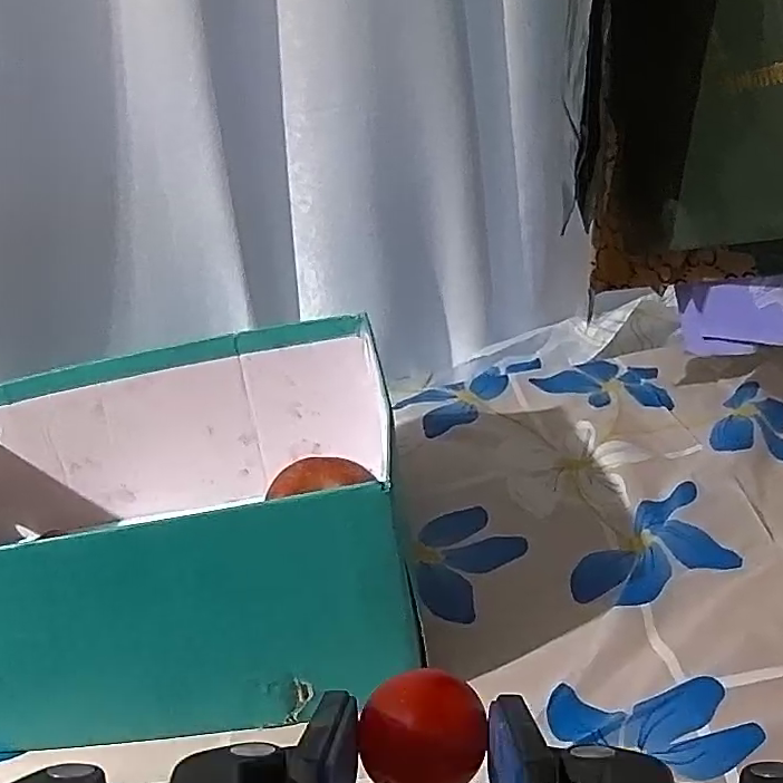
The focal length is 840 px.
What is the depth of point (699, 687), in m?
0.330
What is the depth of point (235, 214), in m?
0.551
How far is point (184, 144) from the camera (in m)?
0.510
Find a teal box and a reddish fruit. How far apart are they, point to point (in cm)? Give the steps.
Teal box: pixel (63, 557), depth ≈ 29.1 cm
Reddish fruit: pixel (310, 466), depth ≈ 42.3 cm
Difference across the image ≈ 8.7 cm
Depth difference = 42.3 - 29.1 = 13.2 cm
Straight-line distance = √(difference across the image² + depth difference²) = √(8.7² + 13.2²) = 15.8 cm
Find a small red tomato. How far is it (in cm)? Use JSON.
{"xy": [416, 753], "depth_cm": 12.1}
